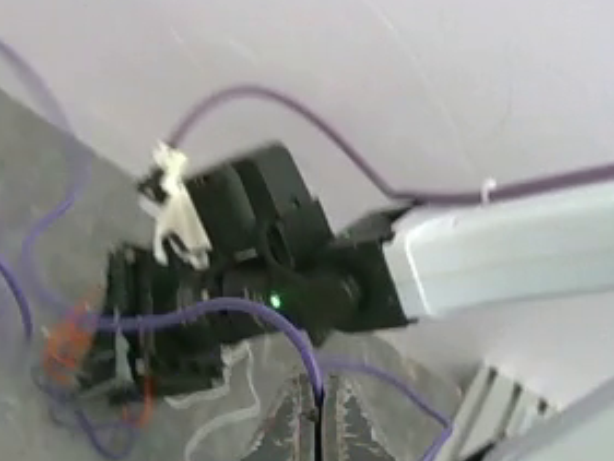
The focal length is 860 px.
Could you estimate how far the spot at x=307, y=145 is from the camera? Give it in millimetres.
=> 850
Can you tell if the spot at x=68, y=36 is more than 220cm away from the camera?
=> no
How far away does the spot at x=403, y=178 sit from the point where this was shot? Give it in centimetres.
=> 82.1
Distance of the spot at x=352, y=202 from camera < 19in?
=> no
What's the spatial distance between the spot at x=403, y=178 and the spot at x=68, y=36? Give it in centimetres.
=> 38.7
